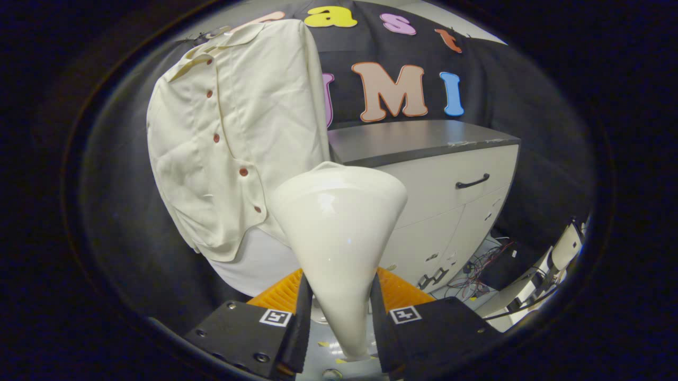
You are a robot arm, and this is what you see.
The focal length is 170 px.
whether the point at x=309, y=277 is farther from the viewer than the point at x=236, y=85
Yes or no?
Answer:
no
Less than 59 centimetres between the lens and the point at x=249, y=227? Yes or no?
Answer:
yes
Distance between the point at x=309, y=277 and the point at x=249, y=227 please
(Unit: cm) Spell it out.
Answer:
twenty-one centimetres
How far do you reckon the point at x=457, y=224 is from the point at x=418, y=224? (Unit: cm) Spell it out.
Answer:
thirteen centimetres
